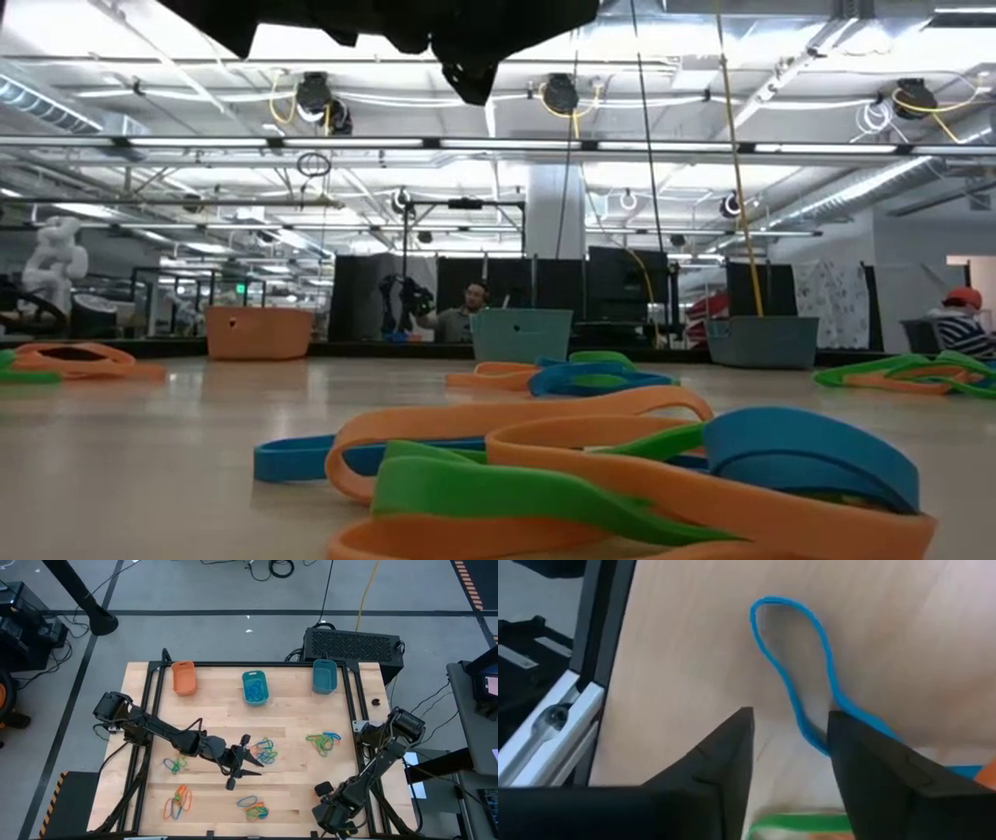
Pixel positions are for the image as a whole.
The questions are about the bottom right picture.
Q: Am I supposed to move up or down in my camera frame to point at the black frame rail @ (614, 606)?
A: up
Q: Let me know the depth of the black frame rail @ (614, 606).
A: 11.1 cm
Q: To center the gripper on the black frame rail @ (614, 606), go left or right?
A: left
